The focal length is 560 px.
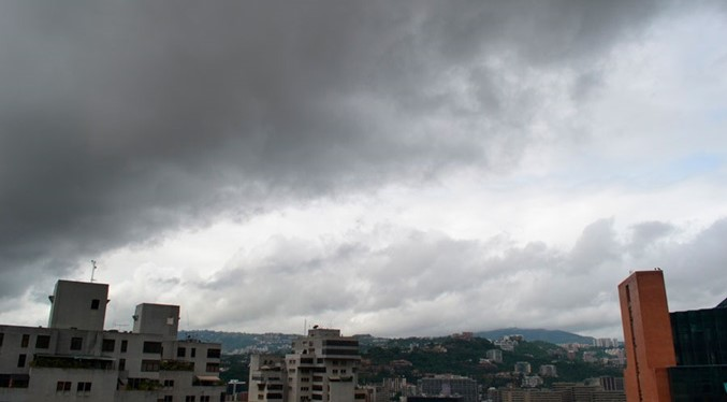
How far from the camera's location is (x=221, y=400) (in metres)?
66.9

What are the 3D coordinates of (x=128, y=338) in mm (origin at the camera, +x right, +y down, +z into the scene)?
(-24807, 14442, 59312)

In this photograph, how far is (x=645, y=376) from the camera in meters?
59.6

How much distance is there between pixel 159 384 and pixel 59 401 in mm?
10915

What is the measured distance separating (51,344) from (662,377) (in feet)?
198

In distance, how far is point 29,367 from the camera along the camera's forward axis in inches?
2062

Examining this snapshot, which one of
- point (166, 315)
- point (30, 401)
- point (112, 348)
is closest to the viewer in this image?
point (30, 401)

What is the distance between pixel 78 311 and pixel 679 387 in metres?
61.5

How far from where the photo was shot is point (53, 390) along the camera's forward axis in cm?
5000

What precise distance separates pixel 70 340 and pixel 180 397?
1415 centimetres

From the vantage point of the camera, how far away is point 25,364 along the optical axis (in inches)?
2076

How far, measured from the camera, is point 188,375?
65625mm

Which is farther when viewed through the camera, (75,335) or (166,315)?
(166,315)

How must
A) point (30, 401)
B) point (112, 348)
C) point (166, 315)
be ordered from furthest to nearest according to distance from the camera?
point (166, 315) → point (112, 348) → point (30, 401)

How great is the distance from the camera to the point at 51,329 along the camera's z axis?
54969mm

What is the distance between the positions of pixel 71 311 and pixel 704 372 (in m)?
63.8

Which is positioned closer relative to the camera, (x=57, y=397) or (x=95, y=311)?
(x=57, y=397)

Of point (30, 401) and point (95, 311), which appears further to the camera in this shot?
point (95, 311)

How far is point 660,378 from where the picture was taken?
56000 mm

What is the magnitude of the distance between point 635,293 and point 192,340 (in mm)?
55172

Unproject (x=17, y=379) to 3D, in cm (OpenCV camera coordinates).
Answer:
(-3129, 1618, 5088)

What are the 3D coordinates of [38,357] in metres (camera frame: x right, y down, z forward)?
(-29.95, 14.38, 51.75)

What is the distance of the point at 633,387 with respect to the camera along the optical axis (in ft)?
218
